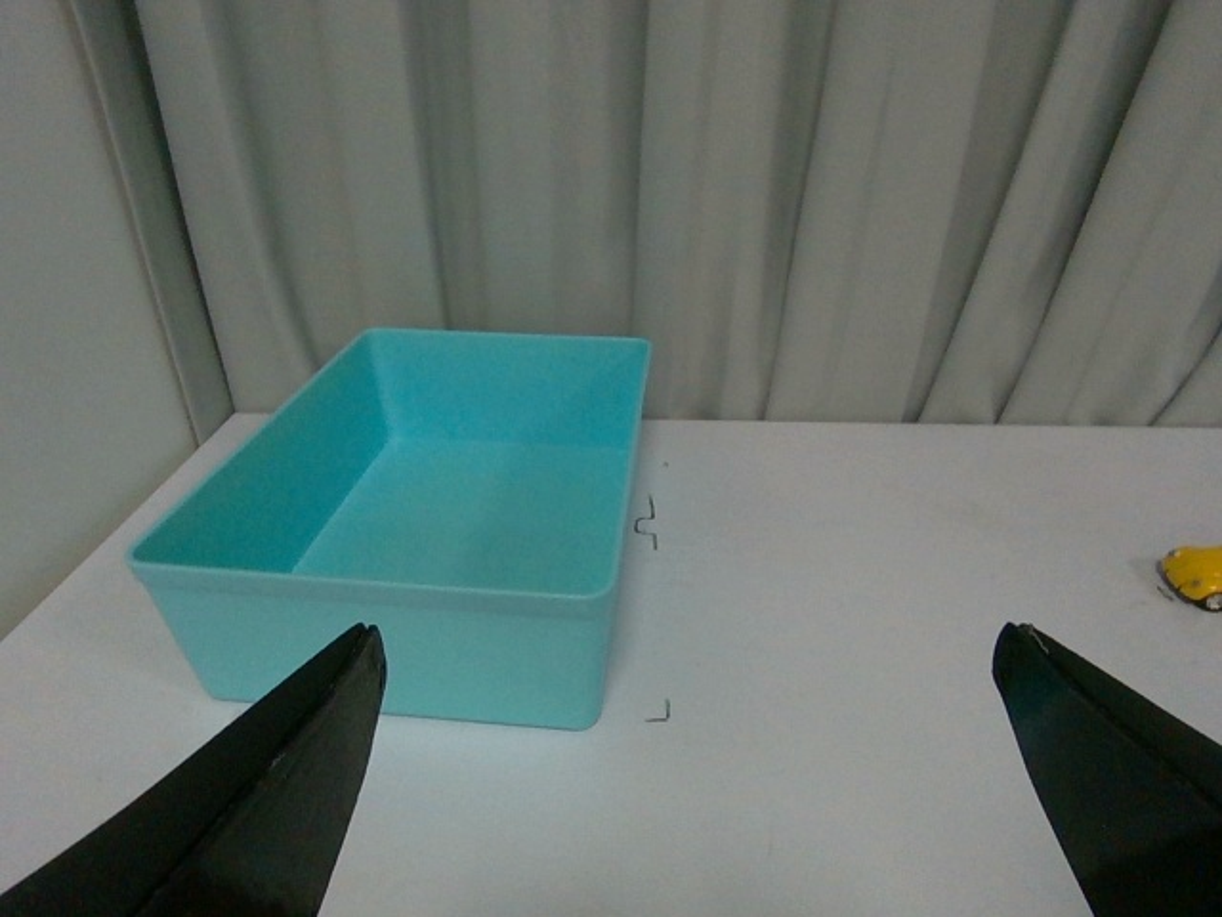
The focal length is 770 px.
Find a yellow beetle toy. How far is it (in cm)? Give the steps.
Position in the image: (1196, 572)
Endpoints: (1189, 547), (1189, 602)
Span in pixels = 602 - 547 = 55 px
Actual span ≈ 3.8 cm
Distance from the camera = focal length · actual span / span in pixels = 770 · 3.8 / 55 = 53.2 cm
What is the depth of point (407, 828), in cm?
35.1
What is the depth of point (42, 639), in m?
0.455
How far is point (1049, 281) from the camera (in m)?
0.601
